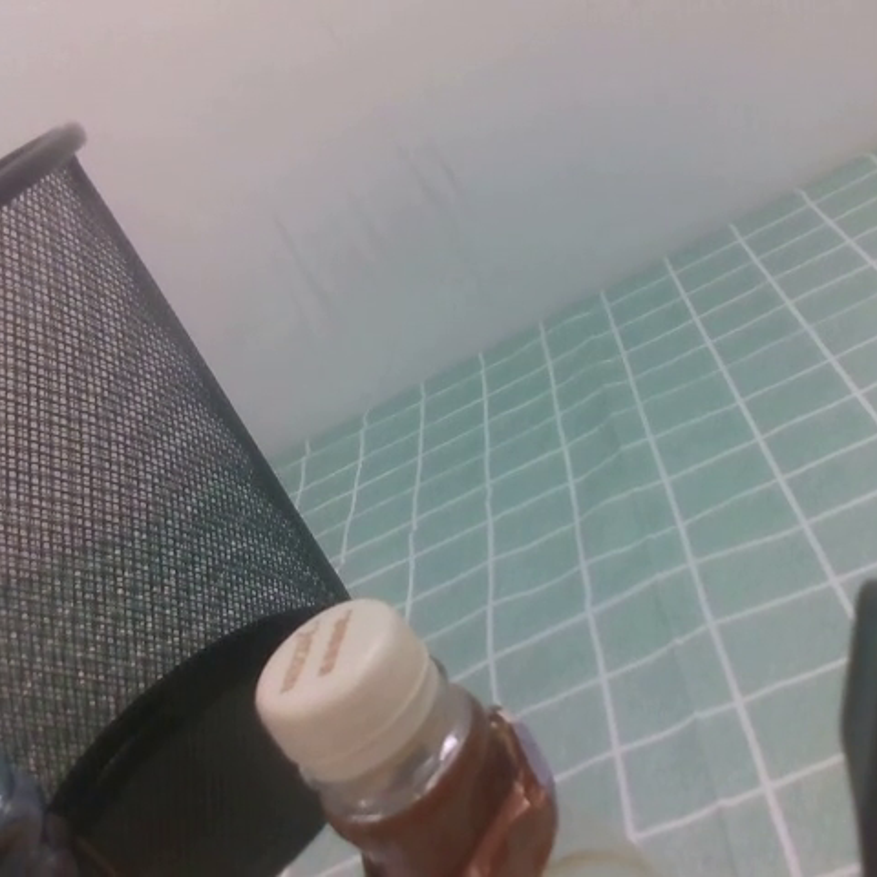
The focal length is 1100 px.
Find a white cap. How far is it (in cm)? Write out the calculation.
Pixel: (346, 693)
Edge pixels: (285, 753), (409, 629)
Span in the image = √((409 − 285)² + (753 − 629)²) = 175 px
Actual span ≈ 3.2 cm
Distance = focal length × actual span ÷ span in the image = 1100 × 3.2 ÷ 175 = 20.1 cm
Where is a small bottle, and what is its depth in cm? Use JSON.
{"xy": [435, 784], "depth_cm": 21.1}
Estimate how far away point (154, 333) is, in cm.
42.9
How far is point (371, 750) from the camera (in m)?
0.205
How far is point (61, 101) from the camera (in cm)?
66.9
